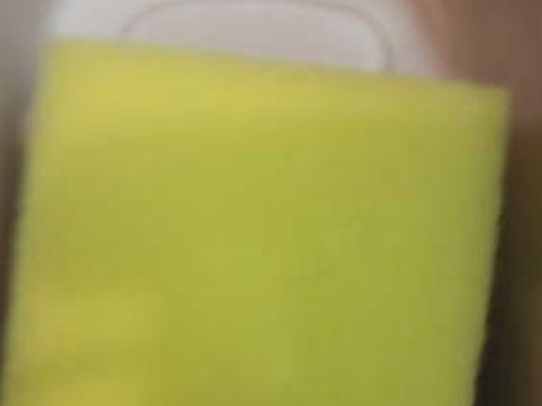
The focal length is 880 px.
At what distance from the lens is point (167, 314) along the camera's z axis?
0.121 m

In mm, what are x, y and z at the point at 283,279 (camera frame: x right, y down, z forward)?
(2, 11, 122)

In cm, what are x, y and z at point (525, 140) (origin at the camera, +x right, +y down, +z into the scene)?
(3.7, -0.9, 13.2)

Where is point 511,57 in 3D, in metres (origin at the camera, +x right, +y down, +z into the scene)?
(0.037, -0.022, 0.136)

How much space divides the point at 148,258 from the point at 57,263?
13 millimetres

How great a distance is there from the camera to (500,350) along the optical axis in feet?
0.436

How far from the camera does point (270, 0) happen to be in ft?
0.522

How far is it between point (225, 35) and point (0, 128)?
0.043 metres

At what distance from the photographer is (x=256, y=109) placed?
12.5cm

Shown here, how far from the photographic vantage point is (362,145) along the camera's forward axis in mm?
125

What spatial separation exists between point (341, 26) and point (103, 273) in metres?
0.066

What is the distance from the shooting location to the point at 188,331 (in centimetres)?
12.0

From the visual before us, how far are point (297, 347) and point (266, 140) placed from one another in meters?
0.029

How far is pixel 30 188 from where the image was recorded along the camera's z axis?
123mm

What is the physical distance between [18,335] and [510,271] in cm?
7.2

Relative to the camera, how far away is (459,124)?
125mm

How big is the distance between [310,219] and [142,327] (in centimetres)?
2.8

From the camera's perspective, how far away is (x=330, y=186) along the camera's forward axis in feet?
0.406
